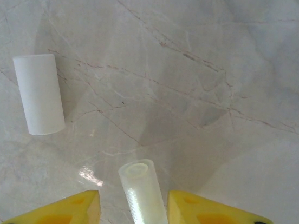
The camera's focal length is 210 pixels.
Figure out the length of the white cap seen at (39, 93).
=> 3 cm
